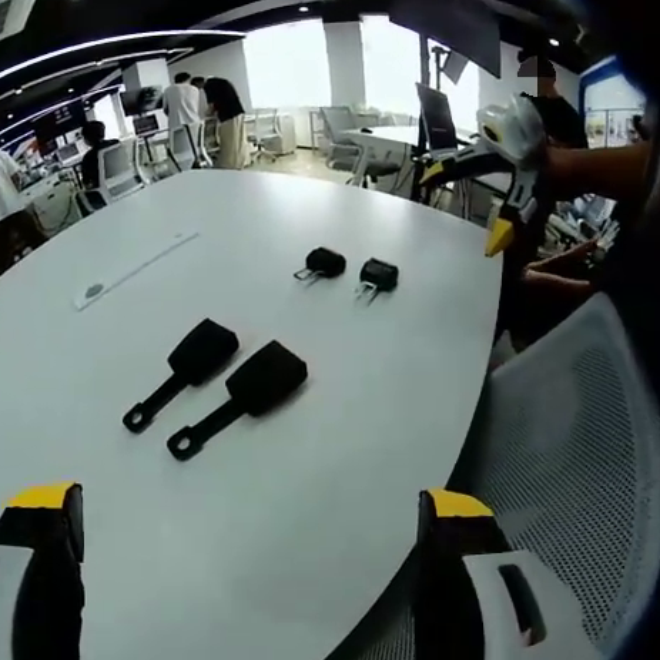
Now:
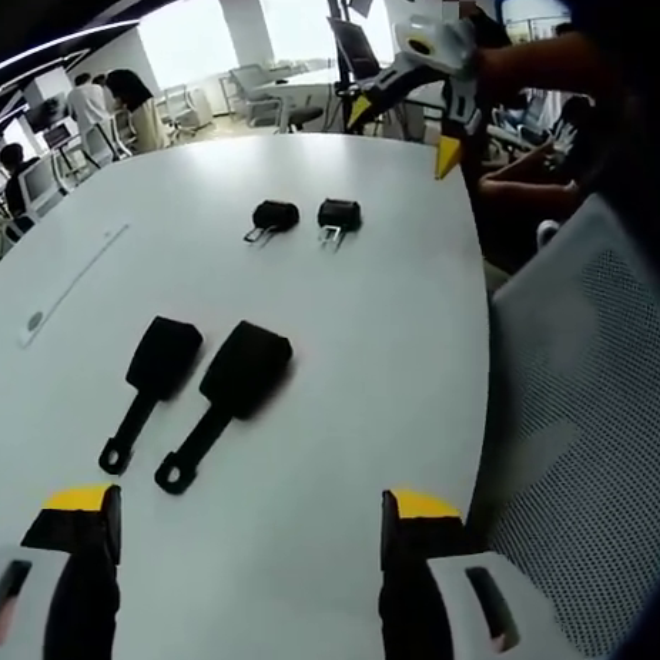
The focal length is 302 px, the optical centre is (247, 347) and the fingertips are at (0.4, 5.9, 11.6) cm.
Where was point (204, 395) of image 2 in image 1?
[227, 389]
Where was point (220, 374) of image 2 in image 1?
[244, 377]
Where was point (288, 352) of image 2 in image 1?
[304, 375]
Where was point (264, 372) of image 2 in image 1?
[280, 385]
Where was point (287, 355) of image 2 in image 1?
[302, 377]
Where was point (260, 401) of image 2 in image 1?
[271, 406]
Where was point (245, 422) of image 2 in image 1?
[255, 419]
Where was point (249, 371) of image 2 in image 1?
[269, 381]
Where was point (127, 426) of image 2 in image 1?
[156, 397]
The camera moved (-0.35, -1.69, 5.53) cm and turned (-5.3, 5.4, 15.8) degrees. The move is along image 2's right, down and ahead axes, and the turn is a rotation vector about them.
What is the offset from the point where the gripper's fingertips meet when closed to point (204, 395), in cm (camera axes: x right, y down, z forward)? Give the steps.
Same point in image 1: (227, 389)
Lens distortion: small
With the camera's turn undone = (227, 389) rotated by (5.3, -5.4, -15.8) degrees = (207, 369)
Shift in y = 369 - 395 = -26 px
Pixels from centre = 369 - 347 = 22 px
Depth = (focal length * move down - pixels from centre * move ahead) / shift = (302 * (-1.69) - 22 * 5.53) / (-26) = (-510.38 - 121.66) / (-26) = -632.04 / (-26) = 24.3 cm
Right of the camera = (x - centre x) * depth / focal length = (204 - 247) * 24.3 / 302 = -3.5 cm
Down from the camera = (y - centre y) * depth / focal length = (395 - 347) * 24.3 / 302 = 3.9 cm
Offset = (right, down, depth) - fingertips = (-3.5, 3.9, 24.3) - (0.4, 5.9, 11.6) = (-3.9, -2.0, 12.7) cm
Between the fingers? no
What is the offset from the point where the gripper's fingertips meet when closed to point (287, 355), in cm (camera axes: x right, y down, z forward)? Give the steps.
Same point in image 1: (302, 377)
Lens distortion: small
With the camera's turn undone = (302, 377) rotated by (5.3, -5.4, -15.8) degrees = (275, 337)
Shift in y = 337 - 355 = -18 px
Pixels from centre = 337 - 347 = -10 px
Depth = (focal length * move down - pixels from centre * move ahead) / shift = (302 * (-1.69) - (-10) * 5.53) / (-18) = (-510.38 - (-55.3)) / (-18) = -455.08 / (-18) = 25.3 cm
Right of the camera = (x - centre x) * depth / focal length = (287 - 247) * 25.3 / 302 = 3.4 cm
Down from the camera = (y - centre y) * depth / focal length = (355 - 347) * 25.3 / 302 = 0.7 cm
Offset = (right, down, depth) - fingertips = (3.4, 0.7, 25.3) - (0.4, 5.9, 11.6) = (3.0, -5.2, 13.7) cm
Between the fingers? no
